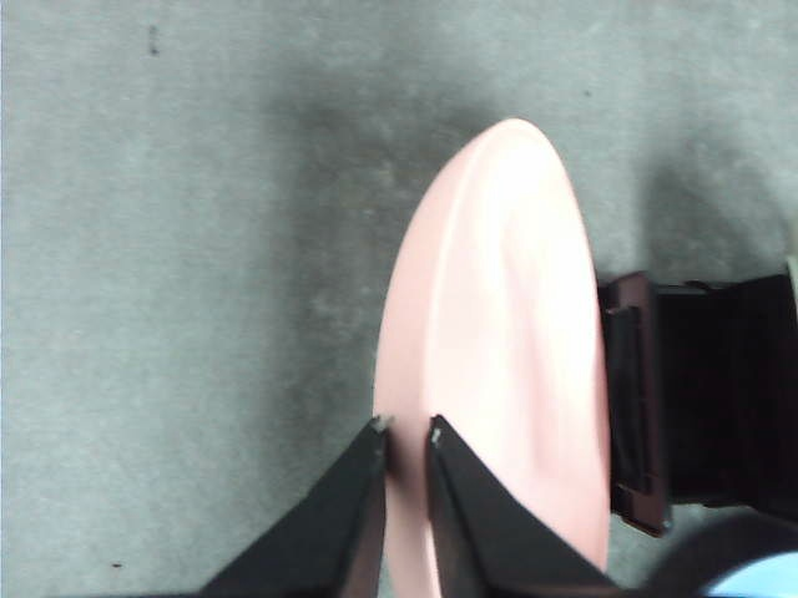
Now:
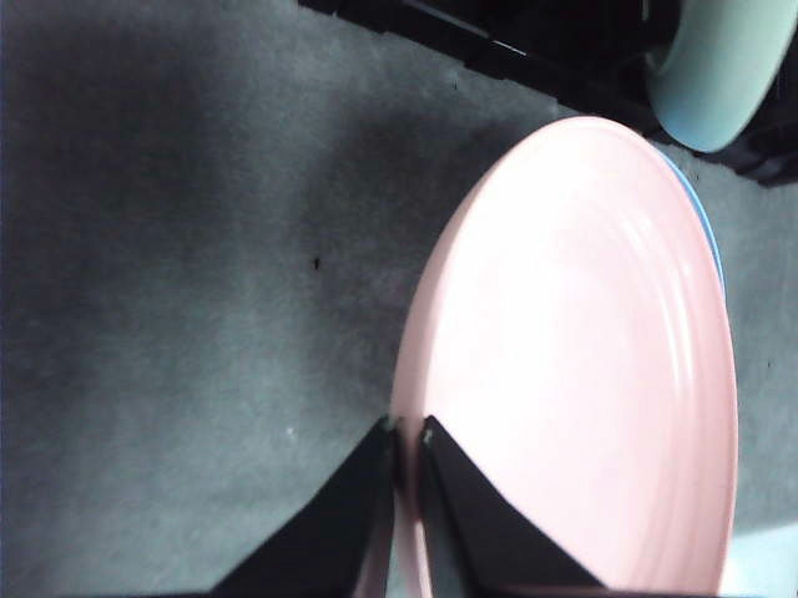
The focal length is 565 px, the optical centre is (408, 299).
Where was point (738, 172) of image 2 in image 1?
out of view
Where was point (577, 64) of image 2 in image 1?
[710, 484]
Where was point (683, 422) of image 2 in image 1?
out of view
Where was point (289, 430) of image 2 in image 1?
out of view
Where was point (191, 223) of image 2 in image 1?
out of view
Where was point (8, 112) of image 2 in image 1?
out of view
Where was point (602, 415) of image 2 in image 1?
out of view
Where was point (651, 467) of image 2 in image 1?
out of view
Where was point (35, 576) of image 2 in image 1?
out of view
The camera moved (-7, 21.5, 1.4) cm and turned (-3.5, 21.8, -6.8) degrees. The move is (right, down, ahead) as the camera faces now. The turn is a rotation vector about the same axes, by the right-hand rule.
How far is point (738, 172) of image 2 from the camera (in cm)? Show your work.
Same point in image 1: out of view, so can't triangulate
Depth: about 42.8 cm
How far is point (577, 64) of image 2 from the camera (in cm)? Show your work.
Same point in image 1: (710, 484)
Lens distortion: small
With the camera's turn undone = (710, 484) rotated by (3.5, -21.8, 6.8) degrees = (450, 447)
Parallax in y = 447 - 64 = 383 px
Pixels from centre = 447 - 299 = 148 px
Depth = (focal length * move down - pixels from centre * move ahead) / parallax = (565 * 21.5 - 148 * 1.4) / 383 = (12147.5 - 207.2) / 383 = 11940.3 / 383 = 31.2 cm
